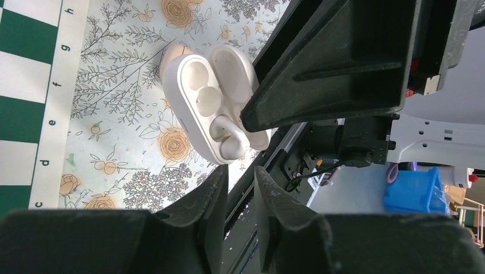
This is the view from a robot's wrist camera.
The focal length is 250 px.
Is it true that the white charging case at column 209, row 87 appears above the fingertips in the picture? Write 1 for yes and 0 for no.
1.

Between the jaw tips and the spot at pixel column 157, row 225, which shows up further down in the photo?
The spot at pixel column 157, row 225.

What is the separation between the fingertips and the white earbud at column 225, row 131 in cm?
Around 2.9 cm.

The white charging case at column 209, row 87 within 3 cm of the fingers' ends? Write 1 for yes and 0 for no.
0

